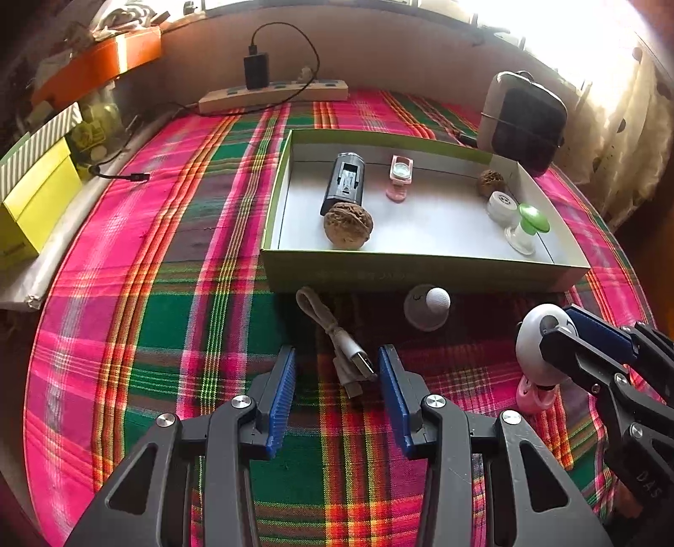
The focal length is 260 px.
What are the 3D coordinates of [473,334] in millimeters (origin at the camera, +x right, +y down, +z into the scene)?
(82, 29, 138)

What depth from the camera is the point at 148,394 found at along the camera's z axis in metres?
0.106

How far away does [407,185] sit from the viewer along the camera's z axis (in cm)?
21.0

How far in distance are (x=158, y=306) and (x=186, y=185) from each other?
13.2 centimetres

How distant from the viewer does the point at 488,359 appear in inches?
5.10

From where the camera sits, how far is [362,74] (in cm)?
39.4

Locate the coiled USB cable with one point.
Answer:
(337, 337)

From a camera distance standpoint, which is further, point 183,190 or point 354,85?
point 354,85

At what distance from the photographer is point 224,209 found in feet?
0.606

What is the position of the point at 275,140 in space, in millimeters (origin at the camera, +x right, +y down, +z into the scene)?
(-68, -161, 249)

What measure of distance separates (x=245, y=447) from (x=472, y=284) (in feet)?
0.475

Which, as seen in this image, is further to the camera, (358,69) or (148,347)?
(358,69)

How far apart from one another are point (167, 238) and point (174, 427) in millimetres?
156

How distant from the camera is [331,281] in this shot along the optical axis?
0.135 m

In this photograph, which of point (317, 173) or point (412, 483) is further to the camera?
point (317, 173)

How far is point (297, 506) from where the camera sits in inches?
3.36

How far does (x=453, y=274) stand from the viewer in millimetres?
133

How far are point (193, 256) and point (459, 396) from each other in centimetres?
18.6
